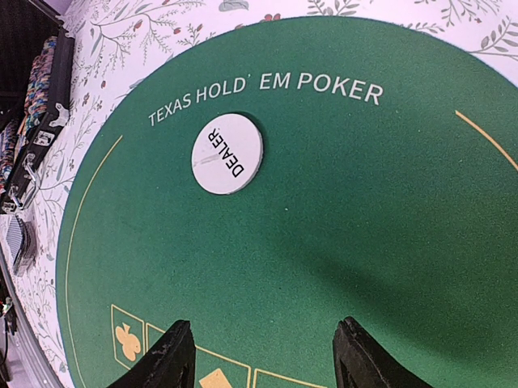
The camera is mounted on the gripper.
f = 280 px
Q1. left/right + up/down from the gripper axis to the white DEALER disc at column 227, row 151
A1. 1.9 centimetres left / 4.2 centimetres up.

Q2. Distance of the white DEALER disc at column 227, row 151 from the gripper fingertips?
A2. 9.9 centimetres.

